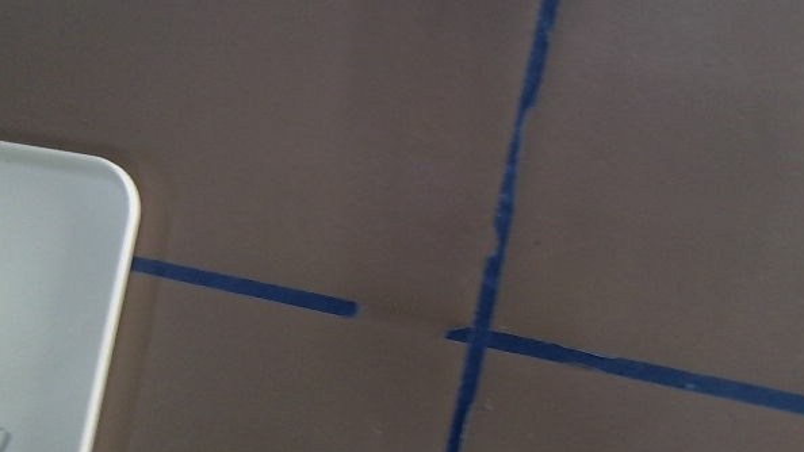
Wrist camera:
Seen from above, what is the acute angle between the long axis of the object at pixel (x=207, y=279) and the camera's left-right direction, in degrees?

11°

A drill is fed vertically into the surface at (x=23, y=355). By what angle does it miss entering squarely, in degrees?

0°

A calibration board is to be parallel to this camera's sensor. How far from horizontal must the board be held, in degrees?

13°

